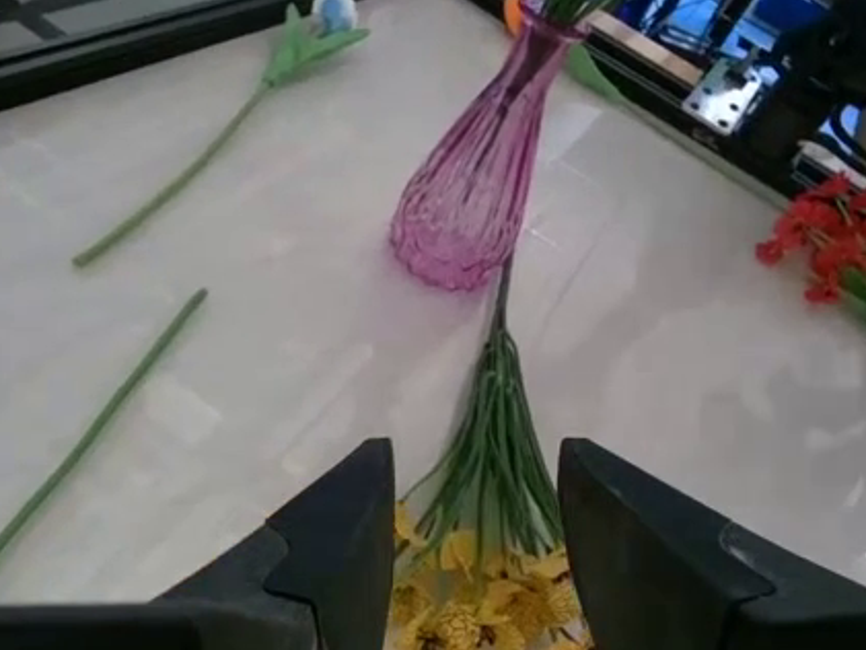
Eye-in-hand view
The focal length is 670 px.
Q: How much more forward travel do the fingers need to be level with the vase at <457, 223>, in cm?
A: I'd say 23.7 cm.
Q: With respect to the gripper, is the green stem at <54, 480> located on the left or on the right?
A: For the green stem at <54, 480>, it's left.
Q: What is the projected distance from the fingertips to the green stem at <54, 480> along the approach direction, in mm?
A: Close to 110 mm.
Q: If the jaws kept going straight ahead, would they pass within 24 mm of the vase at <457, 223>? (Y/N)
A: Y
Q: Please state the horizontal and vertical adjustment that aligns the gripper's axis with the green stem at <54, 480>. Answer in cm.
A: It's 13.9 cm left and 6.7 cm down.
